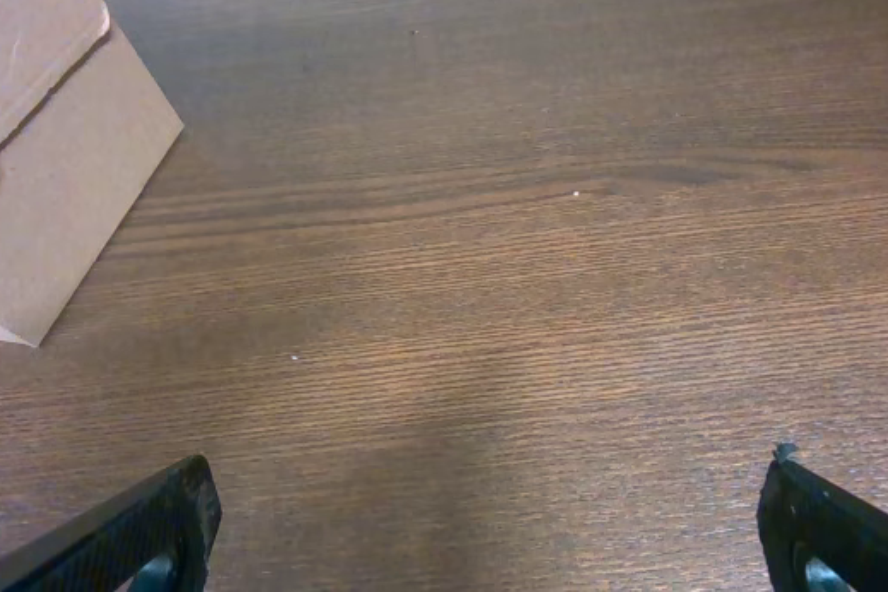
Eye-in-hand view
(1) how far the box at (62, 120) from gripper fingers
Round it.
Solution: approx. 0.24 metres
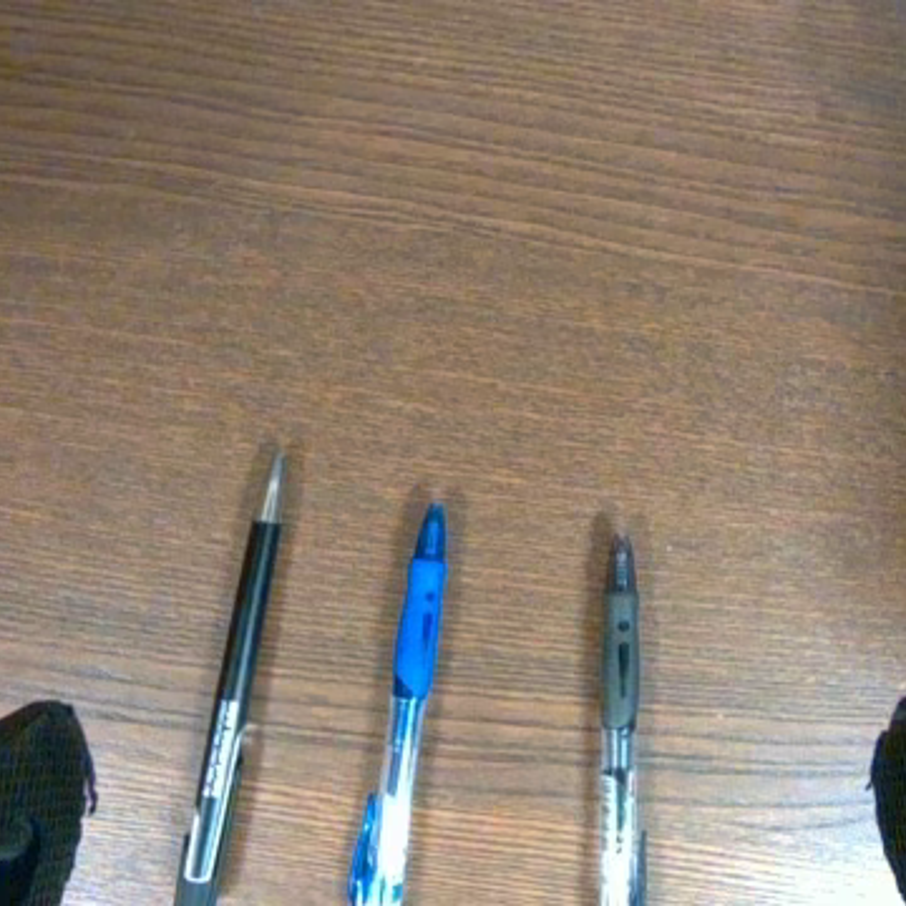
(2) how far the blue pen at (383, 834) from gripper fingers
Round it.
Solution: approx. 0.17 metres
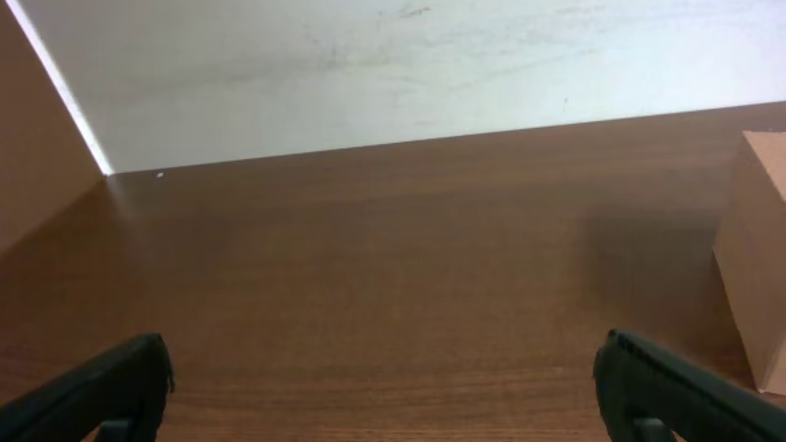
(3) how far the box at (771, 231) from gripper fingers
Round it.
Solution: approx. 0.26 metres
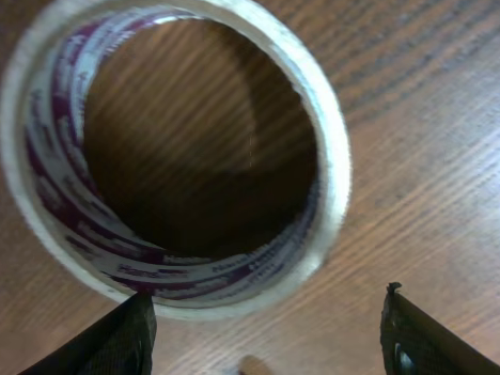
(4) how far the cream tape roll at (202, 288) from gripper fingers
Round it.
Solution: approx. 0.02 metres
